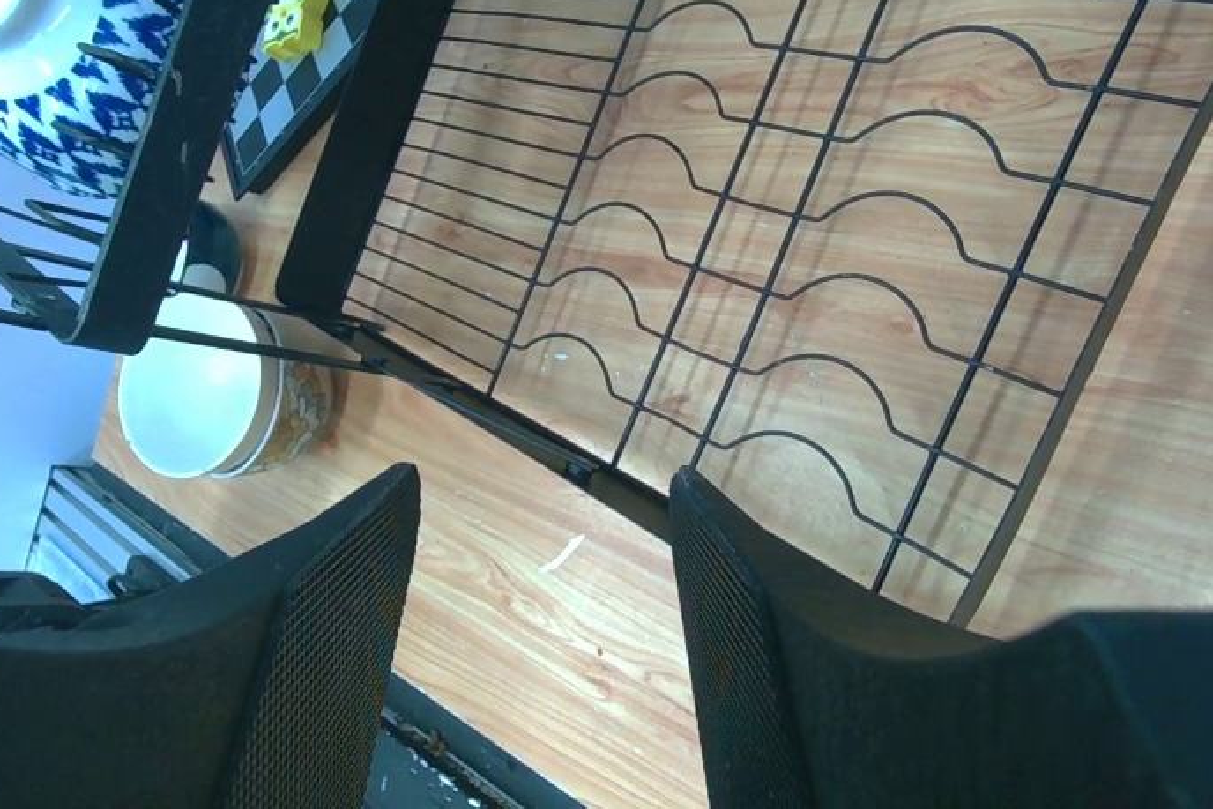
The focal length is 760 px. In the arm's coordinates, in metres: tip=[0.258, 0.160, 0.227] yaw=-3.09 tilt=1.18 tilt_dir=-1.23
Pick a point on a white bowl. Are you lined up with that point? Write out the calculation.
White bowl: at (0, 16)
Spot straight below the gripper: (844, 518)
Error right in the picture ≈ -0.154 m
Error up in the picture ≈ 0.136 m
Picture right, in the arm's axes = (cos(yaw), sin(yaw)) = (cos(-3.09), sin(-3.09)) = (-0.999, -0.052)
Picture up, in the arm's axes = (-sin(yaw), cos(yaw)) = (0.052, -0.999)
Move = error right × picture right + error up × picture up = -0.154 × (-0.999, -0.052) + 0.136 × (0.052, -0.999) = (0.161, -0.128) m
Target = tip + move = (0.258, 0.160) + (0.161, -0.128) = (0.419, 0.032) m
Length of the move = √(0.161² + (-0.128)²) = 0.206 m
Lined up (within 0.02 m)? 0.206 ≥ 0.02, so no
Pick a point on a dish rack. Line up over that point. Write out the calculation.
Dish rack: at (545, 214)
Spot straight below the gripper: (844, 518)
Error right in the picture ≈ -0.154 m
Error up in the picture ≈ 0.176 m
Picture right, in the arm's axes = (cos(yaw), sin(yaw)) = (cos(-3.09), sin(-3.09)) = (-0.999, -0.052)
Picture up, in the arm's axes = (-sin(yaw), cos(yaw)) = (0.052, -0.999)
Move = error right × picture right + error up × picture up = -0.154 × (-0.999, -0.052) + 0.176 × (0.052, -0.999) = (0.163, -0.168) m
Target = tip + move = (0.258, 0.160) + (0.163, -0.168) = (0.421, -0.008) m
Length of the move = √(0.163² + (-0.168)²) = 0.234 m
Already lined up (within 0.02 m)? 0.234 ≥ 0.02, so no
